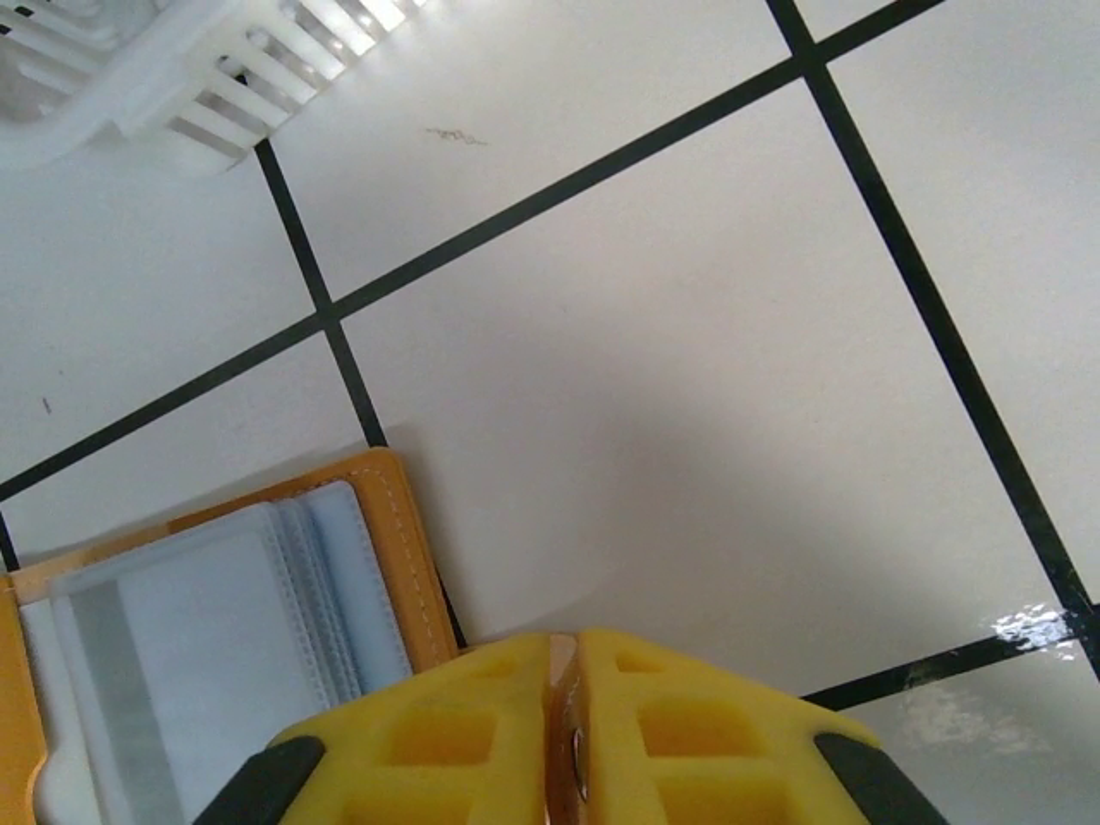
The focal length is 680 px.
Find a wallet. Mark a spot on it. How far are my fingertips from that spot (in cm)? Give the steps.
Where the fingertips would meet: at (564, 670), depth ≈ 9.3 cm
Wallet: at (303, 592), depth ≈ 13.7 cm
Forward = object depth − fingertip depth = 13.7 − 9.3 = 4.4 cm
Right of the fingertips ≈ -5.2 cm
Down from the fingertips ≈ 0.1 cm
Distance = √(forward² + right² + down²) = √(4.4² + (-5.2)² + 0.1²) = 6.8 cm
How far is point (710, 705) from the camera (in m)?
0.07
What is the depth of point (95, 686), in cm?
15.2
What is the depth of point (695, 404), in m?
0.12
